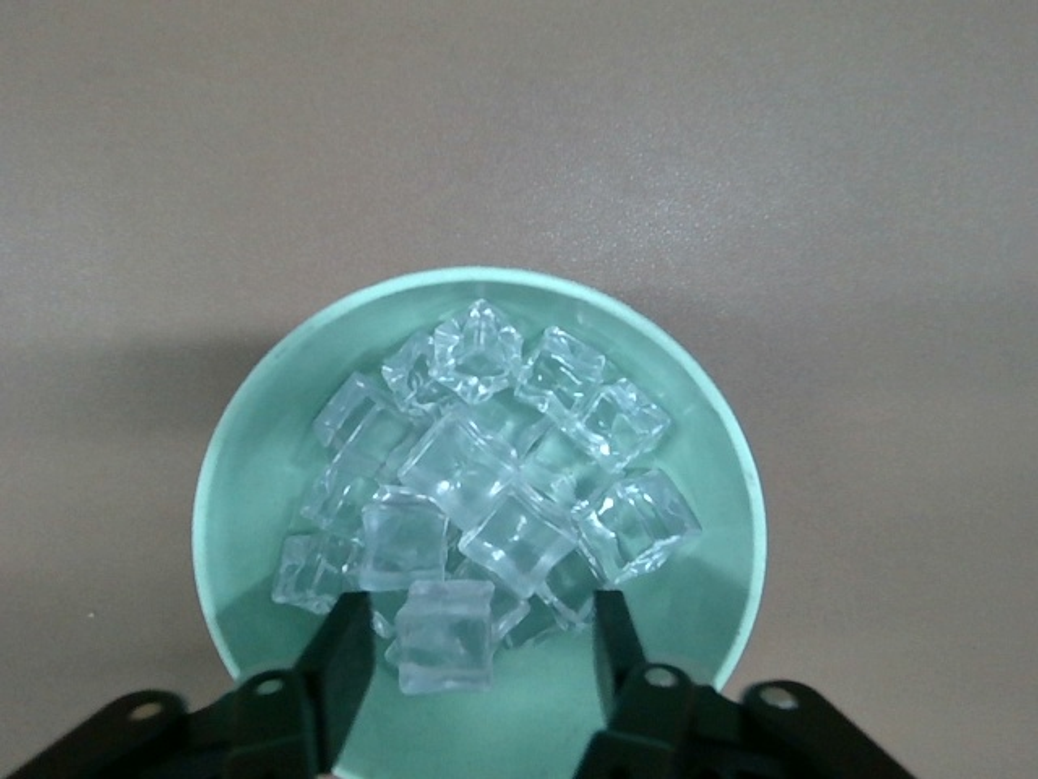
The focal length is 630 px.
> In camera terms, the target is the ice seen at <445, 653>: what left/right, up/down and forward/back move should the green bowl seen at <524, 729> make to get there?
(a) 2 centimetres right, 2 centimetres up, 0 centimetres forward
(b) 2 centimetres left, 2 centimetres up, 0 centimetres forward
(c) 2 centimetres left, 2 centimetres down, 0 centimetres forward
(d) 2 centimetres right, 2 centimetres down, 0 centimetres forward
b
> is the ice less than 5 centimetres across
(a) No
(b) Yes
b
